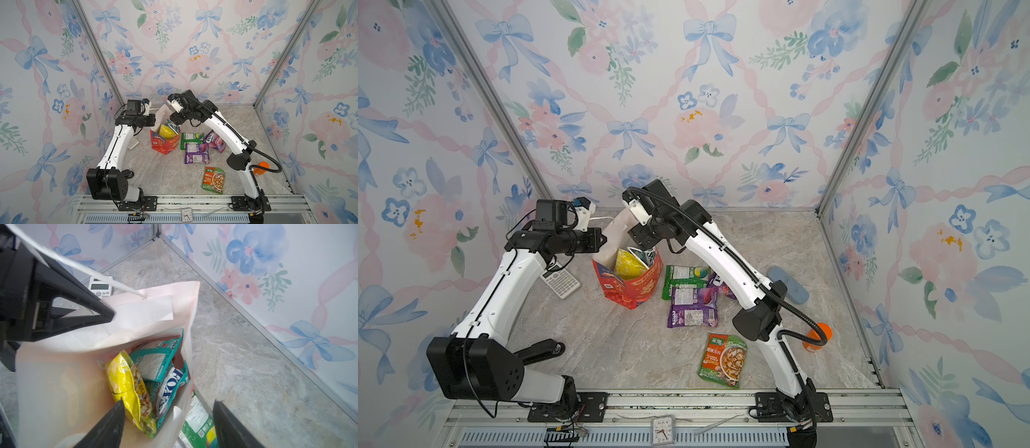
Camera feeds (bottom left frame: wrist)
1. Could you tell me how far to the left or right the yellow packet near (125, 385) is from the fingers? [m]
Left 0.060 m
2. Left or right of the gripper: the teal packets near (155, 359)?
Left
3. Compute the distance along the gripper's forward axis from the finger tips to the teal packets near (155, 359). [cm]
14.8 cm
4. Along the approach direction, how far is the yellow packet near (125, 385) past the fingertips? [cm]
7.0 cm
